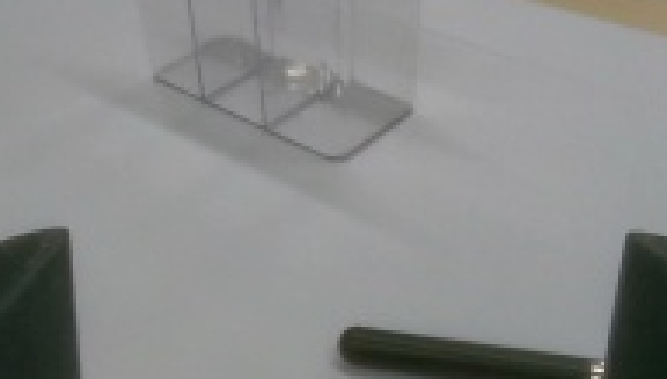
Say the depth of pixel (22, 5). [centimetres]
46.6 centimeters.
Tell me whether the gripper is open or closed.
Open
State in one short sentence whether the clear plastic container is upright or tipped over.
The clear container is standing upright.
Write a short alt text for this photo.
Clear divided container and dark-handled object on a white surface
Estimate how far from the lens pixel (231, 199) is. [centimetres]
30.9 centimeters.
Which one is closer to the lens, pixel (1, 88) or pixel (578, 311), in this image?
Pixel (578, 311).
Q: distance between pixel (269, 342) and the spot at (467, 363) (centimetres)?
6.4 centimeters.
